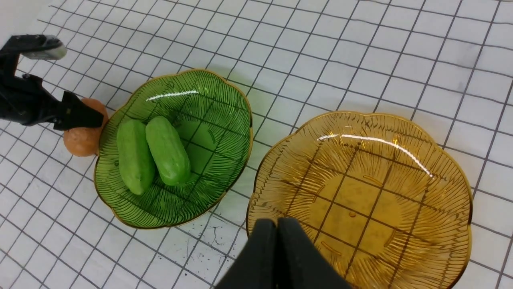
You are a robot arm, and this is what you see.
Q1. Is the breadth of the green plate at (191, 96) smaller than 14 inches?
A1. Yep

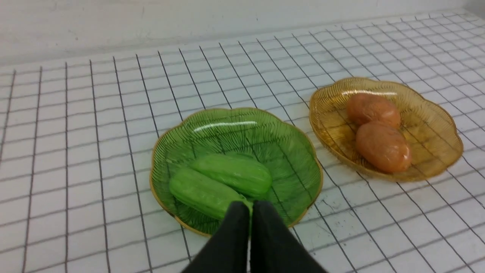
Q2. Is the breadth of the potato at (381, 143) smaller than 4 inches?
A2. Yep

